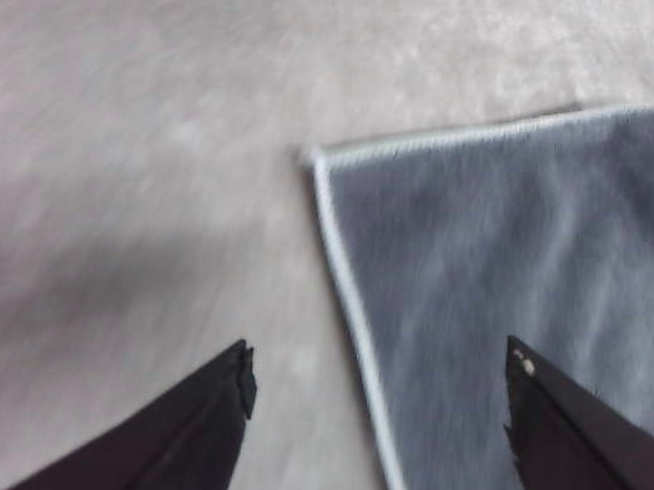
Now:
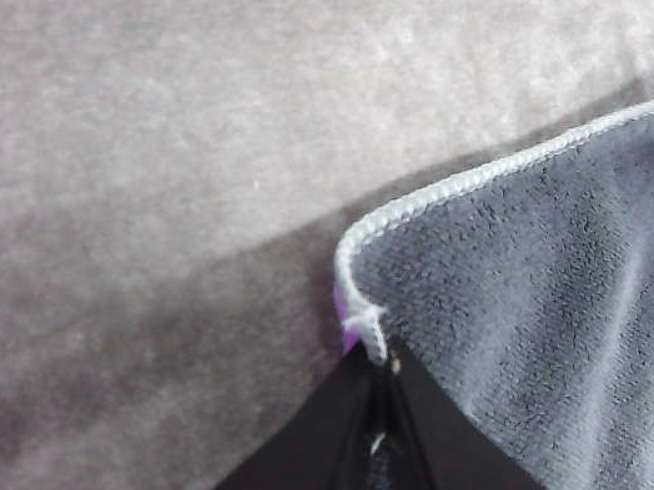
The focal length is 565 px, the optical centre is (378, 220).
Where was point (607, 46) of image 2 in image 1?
[553, 77]
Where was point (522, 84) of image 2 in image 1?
[489, 90]
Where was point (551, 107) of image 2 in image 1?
[510, 107]
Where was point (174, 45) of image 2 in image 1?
[288, 40]
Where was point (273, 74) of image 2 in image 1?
[338, 61]
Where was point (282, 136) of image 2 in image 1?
[341, 94]
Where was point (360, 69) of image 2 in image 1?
[385, 66]
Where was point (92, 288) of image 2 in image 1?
[247, 148]
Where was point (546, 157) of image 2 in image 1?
[504, 134]
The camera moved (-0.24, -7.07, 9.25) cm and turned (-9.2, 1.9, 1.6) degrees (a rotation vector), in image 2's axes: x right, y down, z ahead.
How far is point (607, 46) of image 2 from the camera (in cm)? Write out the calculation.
Match in image 1: (553, 77)
Lens distortion: small
Without the rotation = (553, 77) rotated by (9.2, -1.9, -1.6) degrees = (536, -27)
Disparity in y = -27 - 46 = -73 px
Pixels from centre = -27 - 220 = -247 px
Depth = (focal length * move down - pixels from centre * move ahead) / disparity = (565 * (-7.07) - (-247) * 9.25) / (-73) = (-3994.55 - (-2284.75)) / (-73) = -1709.8 / (-73) = 23.4 cm
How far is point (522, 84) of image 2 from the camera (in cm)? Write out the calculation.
Match in image 1: (489, 90)
Lens distortion: small
Without the rotation = (489, 90) rotated by (9.2, -1.9, -1.6) degrees = (470, -12)
Disparity in y = -12 - 84 = -96 px
Pixels from centre = -12 - 220 = -232 px
Depth = (focal length * move down - pixels from centre * move ahead) / disparity = (565 * (-7.07) - (-232) * 9.25) / (-96) = (-3994.55 - (-2146)) / (-96) = -1848.55 / (-96) = 19.3 cm
